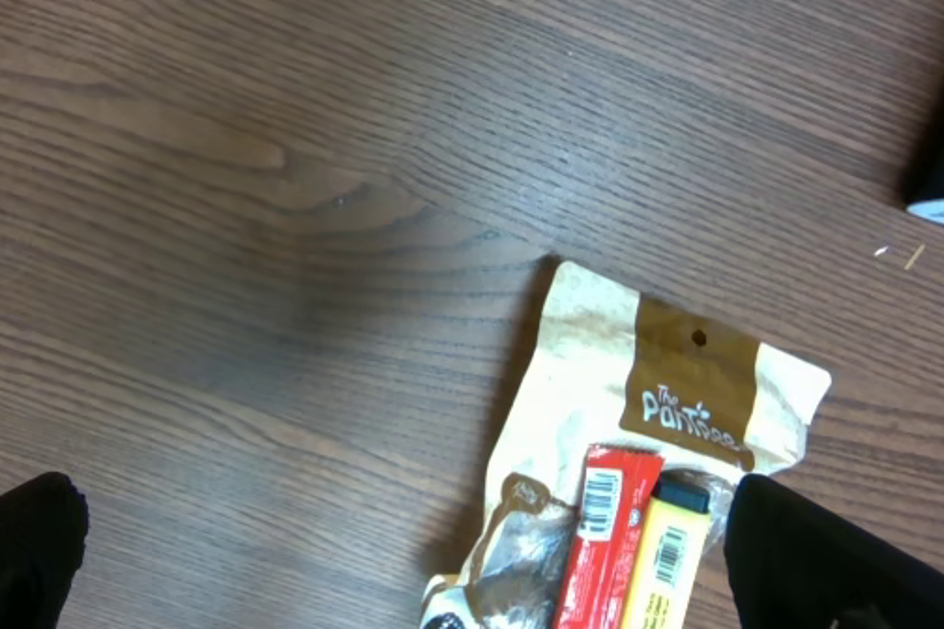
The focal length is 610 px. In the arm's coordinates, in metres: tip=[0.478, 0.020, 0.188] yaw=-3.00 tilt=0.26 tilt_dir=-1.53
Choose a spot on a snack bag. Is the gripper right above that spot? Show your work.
Snack bag: pixel (650, 382)
Going straight down, the gripper lands at: (379, 286)
Gap right in the image ≈ 0.117 m
Gap up in the image ≈ -0.035 m
Image right, in the arm's axes = (cos(yaw), sin(yaw)) = (cos(-3.00), sin(-3.00)) = (-0.990, -0.141)
Image up, in the arm's axes = (-sin(yaw), cos(yaw)) = (0.141, -0.990)
Move = gap right × image right + gap up × image up = 0.117 × (-0.990, -0.141) + (-0.035) × (0.141, -0.990) = (-0.121, 0.018) m
New position = tip + move = (0.478, 0.020) + (-0.121, 0.018) = (0.357, 0.038) m
Distance to move = √((-0.121)² + 0.018²) = 0.122 m
Lined up (within 0.02 m)? 0.122 ≥ 0.02, so no
